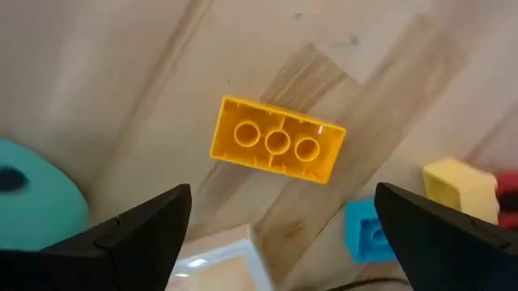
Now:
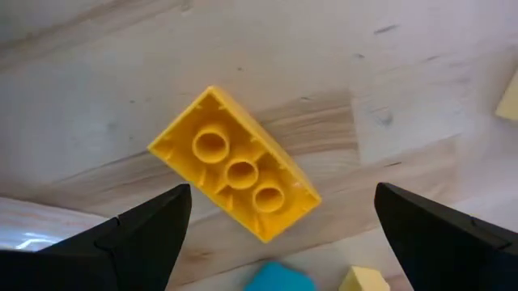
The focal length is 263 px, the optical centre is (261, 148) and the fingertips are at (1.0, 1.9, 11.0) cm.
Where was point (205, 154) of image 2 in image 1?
[247, 141]
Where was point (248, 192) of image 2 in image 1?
[290, 153]
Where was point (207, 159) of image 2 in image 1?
[250, 144]
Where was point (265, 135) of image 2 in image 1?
[276, 107]
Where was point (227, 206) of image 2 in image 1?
[283, 170]
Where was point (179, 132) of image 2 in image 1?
[222, 135]
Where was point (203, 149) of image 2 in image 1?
[244, 139]
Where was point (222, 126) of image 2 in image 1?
[247, 117]
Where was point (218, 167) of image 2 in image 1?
[261, 146]
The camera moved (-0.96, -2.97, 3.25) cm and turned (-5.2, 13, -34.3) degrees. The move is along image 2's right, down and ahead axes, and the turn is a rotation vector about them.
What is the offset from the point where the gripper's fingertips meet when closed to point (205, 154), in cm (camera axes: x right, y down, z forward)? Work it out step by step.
Same point in image 1: (247, 141)
Lens distortion: small
With the camera's turn undone = (247, 141) rotated by (5.2, -13, 34.3) degrees = (203, 93)
Parallax in y = 93 - 154 = -61 px
Pixels from centre = 93 - 148 = -55 px
Depth = (focal length * move down - pixels from centre * move ahead) / parallax = (263 * (-2.97) - (-55) * 3.25) / (-61) = (-781.11 - (-178.75)) / (-61) = -602.36 / (-61) = 9.9 cm
Right of the camera = (x - centre x) * depth / focal length = (205 - 261) * 9.9 / 263 = -2.1 cm
Down from the camera = (y - centre y) * depth / focal length = (154 - 148) * 9.9 / 263 = 0.2 cm
From the fingertips = (right, down, depth) - fingertips = (-2.1, 0.2, 9.9) - (1.0, 1.9, 11.0) = (-3.1, -1.7, -1.1) cm
Between the fingers? no
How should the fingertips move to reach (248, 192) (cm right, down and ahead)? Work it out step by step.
Same point in image 1: (290, 153)
Lens distortion: small
With the camera's turn undone = (290, 153) rotated by (5.2, -13, 34.3) degrees = (233, 128)
Parallax in y = 128 - 192 = -64 px
Pixels from centre = 128 - 148 = -20 px
Depth = (focal length * move down - pixels from centre * move ahead) / parallax = (263 * (-2.97) - (-20) * 3.25) / (-64) = (-781.11 - (-65)) / (-64) = -716.11 / (-64) = 11.2 cm
Right of the camera = (x - centre x) * depth / focal length = (248 - 261) * 11.2 / 263 = -0.6 cm
Down from the camera = (y - centre y) * depth / focal length = (192 - 148) * 11.2 / 263 = 1.9 cm
From the fingertips = (right, down, depth) - fingertips = (-0.6, 1.9, 11.2) - (1.0, 1.9, 11.0) = (-1.6, 0.0, 0.2) cm
Between the fingers? yes
